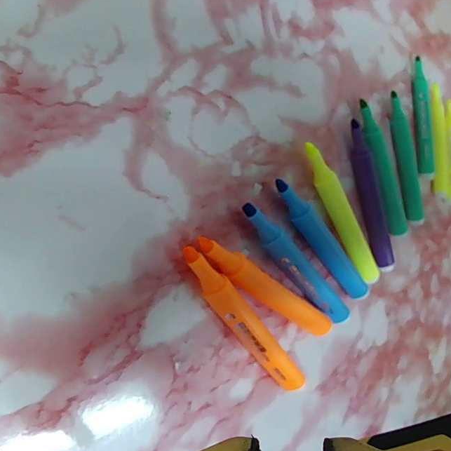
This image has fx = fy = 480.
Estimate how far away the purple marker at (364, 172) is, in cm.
37.1
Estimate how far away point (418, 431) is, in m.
0.14
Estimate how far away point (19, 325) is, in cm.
15.3
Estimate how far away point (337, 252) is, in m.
0.30
